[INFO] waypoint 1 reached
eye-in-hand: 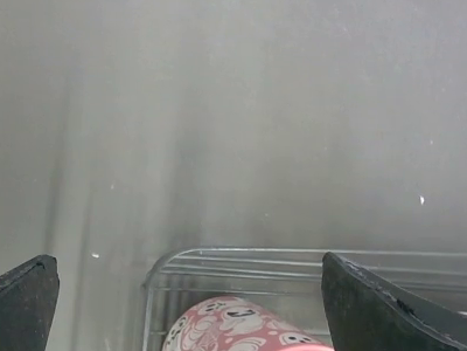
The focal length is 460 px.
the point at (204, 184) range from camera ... 13 inches.
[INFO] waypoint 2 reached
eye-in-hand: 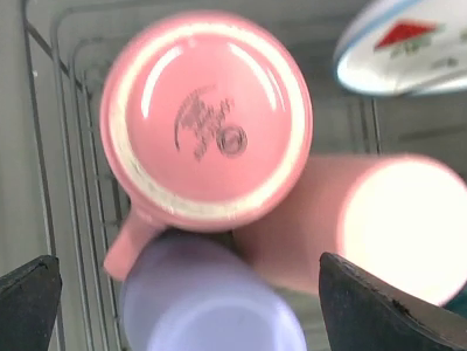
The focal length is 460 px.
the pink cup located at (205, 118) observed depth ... 7 inches.
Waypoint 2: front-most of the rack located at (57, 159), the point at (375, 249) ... The point at (375, 249).
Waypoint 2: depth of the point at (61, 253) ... 12 inches.
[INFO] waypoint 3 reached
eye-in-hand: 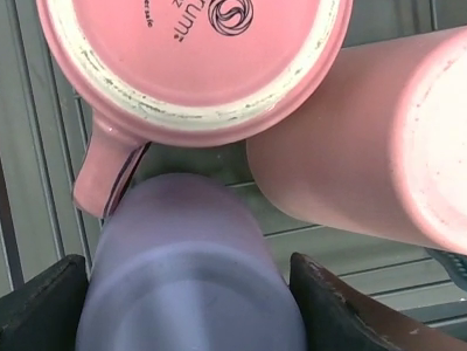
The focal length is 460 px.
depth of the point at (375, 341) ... 3 inches.
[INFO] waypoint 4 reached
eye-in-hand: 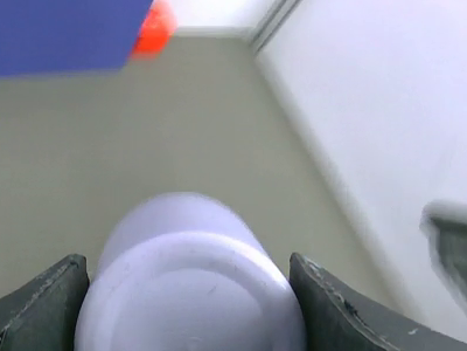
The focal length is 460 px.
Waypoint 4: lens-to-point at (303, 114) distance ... 37 inches.
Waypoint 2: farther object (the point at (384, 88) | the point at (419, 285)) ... The point at (384, 88).
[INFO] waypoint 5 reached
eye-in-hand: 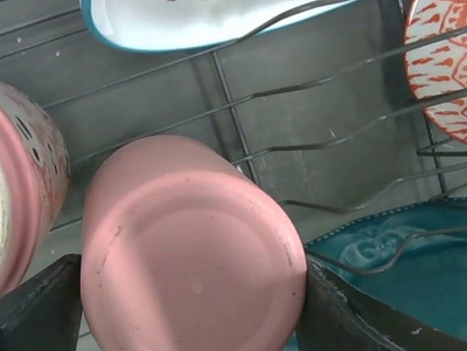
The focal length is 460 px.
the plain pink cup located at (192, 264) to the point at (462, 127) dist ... 7 inches.
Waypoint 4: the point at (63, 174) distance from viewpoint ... 23 inches.
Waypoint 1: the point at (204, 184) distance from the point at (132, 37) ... 5 inches.
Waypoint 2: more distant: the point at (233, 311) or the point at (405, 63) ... The point at (405, 63).
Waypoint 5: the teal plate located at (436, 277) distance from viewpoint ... 9 inches.
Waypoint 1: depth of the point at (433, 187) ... 16 inches.
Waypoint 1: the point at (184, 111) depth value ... 14 inches.
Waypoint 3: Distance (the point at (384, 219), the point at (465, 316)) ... 7 inches.
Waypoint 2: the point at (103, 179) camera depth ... 12 inches.
